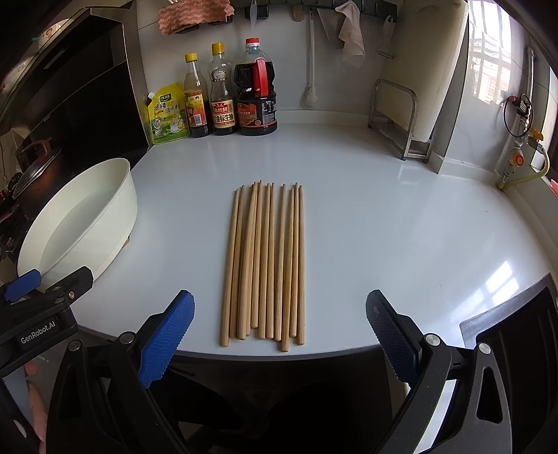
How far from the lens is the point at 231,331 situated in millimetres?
189

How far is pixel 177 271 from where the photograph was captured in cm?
23.6

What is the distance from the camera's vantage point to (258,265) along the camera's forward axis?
23.6cm

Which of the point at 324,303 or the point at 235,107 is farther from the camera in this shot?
the point at 235,107

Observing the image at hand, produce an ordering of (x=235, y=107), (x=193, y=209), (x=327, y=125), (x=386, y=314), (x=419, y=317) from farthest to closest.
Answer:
1. (x=327, y=125)
2. (x=235, y=107)
3. (x=193, y=209)
4. (x=419, y=317)
5. (x=386, y=314)

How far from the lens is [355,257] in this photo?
0.24 m

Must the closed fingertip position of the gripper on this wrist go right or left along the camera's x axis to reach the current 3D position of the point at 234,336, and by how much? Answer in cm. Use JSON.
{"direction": "left", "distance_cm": 4.5}

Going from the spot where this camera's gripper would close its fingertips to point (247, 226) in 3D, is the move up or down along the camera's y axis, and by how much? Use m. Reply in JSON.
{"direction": "up", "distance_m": 0.051}

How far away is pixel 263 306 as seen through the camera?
0.20m

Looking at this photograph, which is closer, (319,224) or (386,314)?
(386,314)

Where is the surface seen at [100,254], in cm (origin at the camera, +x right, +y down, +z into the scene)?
(-23.6, 2.1, 20.8)

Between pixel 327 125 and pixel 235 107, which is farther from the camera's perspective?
pixel 327 125

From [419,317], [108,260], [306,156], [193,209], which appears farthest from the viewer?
[306,156]

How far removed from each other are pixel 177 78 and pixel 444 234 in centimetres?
73.4

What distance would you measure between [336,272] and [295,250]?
0.175ft

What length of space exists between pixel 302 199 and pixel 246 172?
12.9 cm

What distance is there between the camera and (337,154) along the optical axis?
0.42 m

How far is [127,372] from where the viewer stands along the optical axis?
0.149ft

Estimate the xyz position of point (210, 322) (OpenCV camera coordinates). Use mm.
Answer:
(-70, 84, 196)

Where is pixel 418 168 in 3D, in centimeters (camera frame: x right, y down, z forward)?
(31.3, -15.8, 39.6)

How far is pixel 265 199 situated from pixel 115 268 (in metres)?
0.25

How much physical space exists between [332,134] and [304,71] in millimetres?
205

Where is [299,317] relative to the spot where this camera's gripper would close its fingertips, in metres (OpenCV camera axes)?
(0.017, 0.039, 0.066)

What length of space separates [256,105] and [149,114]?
1.128ft

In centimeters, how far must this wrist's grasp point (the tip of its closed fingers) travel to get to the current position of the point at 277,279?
9.5

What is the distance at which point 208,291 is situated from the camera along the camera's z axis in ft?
0.72

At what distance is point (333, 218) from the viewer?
291 mm
